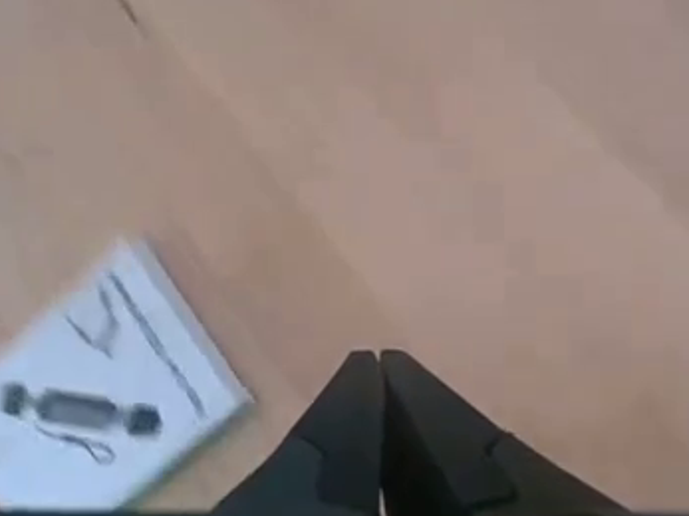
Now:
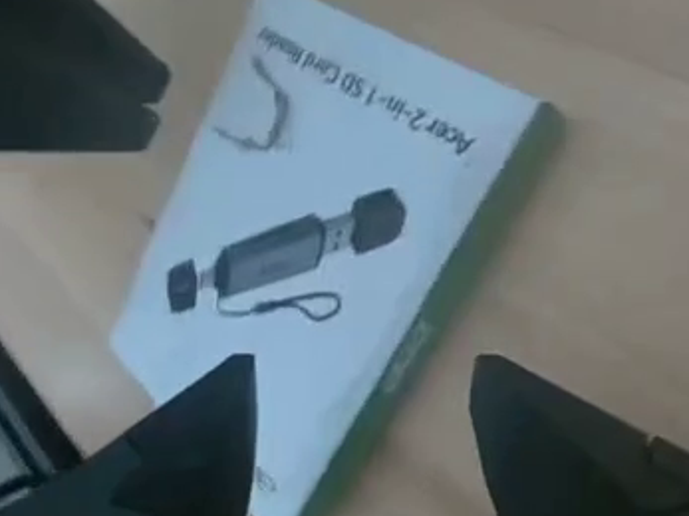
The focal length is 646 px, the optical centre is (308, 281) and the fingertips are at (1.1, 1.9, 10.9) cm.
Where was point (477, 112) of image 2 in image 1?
[211, 396]
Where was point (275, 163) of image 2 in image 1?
[98, 359]
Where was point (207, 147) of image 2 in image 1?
[56, 322]
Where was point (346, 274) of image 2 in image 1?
[120, 443]
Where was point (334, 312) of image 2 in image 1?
[108, 462]
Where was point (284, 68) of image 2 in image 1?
[119, 307]
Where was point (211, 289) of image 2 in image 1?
[34, 410]
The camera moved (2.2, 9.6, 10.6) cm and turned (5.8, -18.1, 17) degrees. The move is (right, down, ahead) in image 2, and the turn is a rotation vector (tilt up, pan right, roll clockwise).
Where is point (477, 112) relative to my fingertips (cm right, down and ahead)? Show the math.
Match in image 1: (211, 396)
Lens distortion: small
Without the rotation = (211, 396) rotated by (-5.8, 18.1, -17) degrees = (464, 460)
Parallax in y = 460 - 112 = 348 px
Pixels from centre = 460 - 281 = 179 px
Depth = (focal length × move down - pixels from centre × move ahead) / parallax = (646 × 9.6 - 179 × 10.6) / 348 = (6201.6 - 1897.4) / 348 = 4304.2 / 348 = 12.4 cm
Right of the camera = (x - centre x) × depth / focal length = (477 - 308) × 12.4 / 646 = 3.2 cm
Down from the camera = (y - centre y) × depth / focal length = (112 - 281) × 12.4 / 646 = -3.2 cm
Offset = (right, down, depth) - fingertips = (3.2, -3.2, 12.4) - (1.1, 1.9, 10.9) = (2.1, -5.1, 1.5) cm
Between the fingers? no
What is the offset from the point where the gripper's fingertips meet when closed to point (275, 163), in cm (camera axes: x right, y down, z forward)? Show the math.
Match in image 1: (98, 359)
Lens distortion: small
Without the rotation = (98, 359) rotated by (-5.8, 18.1, -17) degrees = (345, 448)
Parallax in y = 448 - 163 = 285 px
Pixels from centre = 448 - 281 = 167 px
Depth = (focal length × move down - pixels from centre × move ahead) / parallax = (646 × 9.6 - 167 × 10.6) / 285 = (6201.6 - 1770.2) / 285 = 4431.4 / 285 = 15.5 cm
Right of the camera = (x - centre x) × depth / focal length = (275 - 308) × 15.5 / 646 = -0.8 cm
Down from the camera = (y - centre y) × depth / focal length = (163 - 281) × 15.5 / 646 = -2.8 cm
Offset = (right, down, depth) - fingertips = (-0.8, -2.8, 15.5) - (1.1, 1.9, 10.9) = (-1.9, -4.7, 4.6) cm
Between the fingers? no
